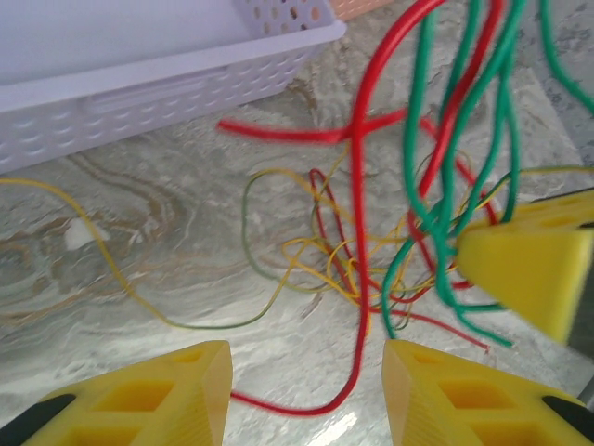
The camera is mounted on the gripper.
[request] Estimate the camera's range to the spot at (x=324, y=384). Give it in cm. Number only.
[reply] 24.0
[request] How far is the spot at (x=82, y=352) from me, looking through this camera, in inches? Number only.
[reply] 7.4
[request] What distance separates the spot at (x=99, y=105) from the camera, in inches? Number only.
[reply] 6.9
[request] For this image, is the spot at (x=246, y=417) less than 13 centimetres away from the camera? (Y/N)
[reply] N
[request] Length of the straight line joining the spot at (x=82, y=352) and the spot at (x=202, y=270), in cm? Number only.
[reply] 7.6
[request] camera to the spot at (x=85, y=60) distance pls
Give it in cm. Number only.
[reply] 23.1
